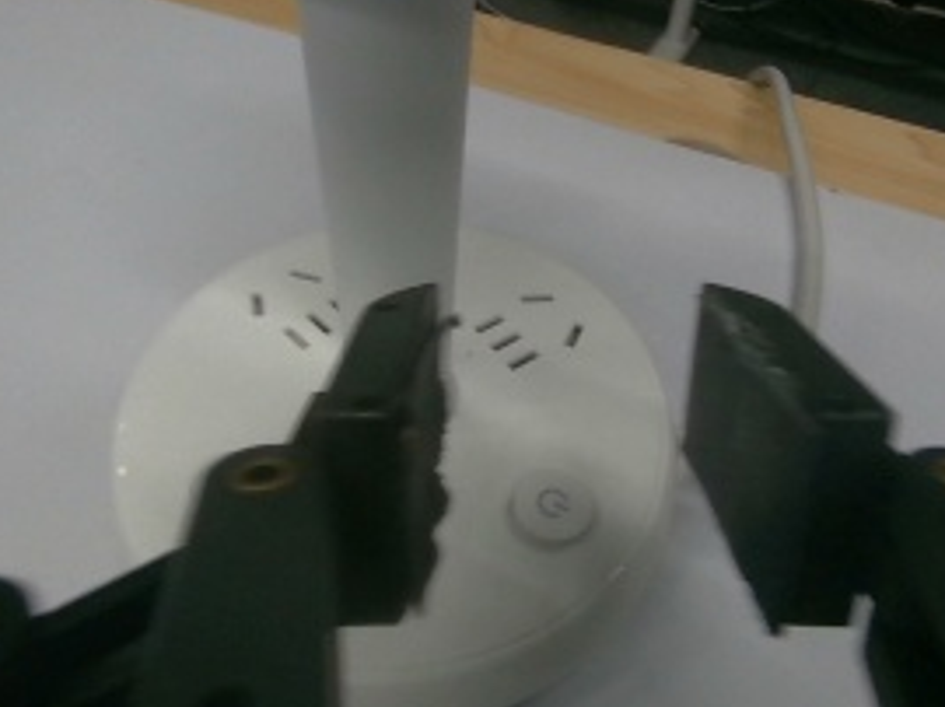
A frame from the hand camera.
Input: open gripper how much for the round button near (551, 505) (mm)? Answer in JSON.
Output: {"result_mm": 16}
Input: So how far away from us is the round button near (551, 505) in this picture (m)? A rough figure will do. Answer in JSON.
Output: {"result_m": 0.14}
